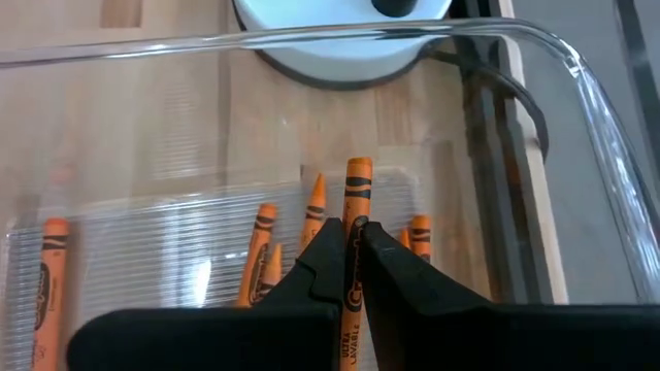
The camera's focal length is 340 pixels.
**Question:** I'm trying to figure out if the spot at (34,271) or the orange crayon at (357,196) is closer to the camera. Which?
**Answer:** orange crayon at (357,196)

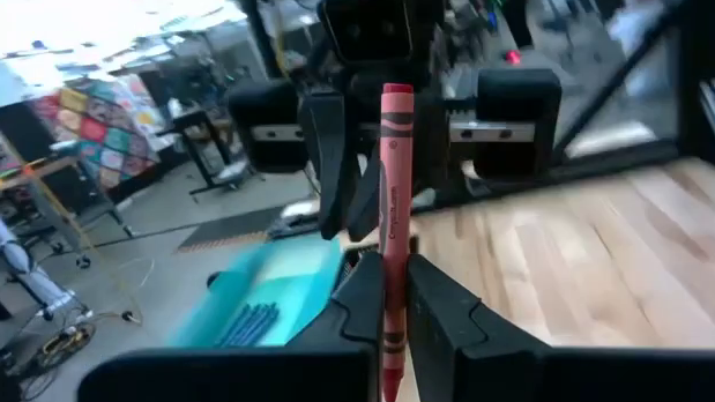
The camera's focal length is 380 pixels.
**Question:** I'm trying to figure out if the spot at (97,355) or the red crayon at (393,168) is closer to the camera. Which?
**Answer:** red crayon at (393,168)

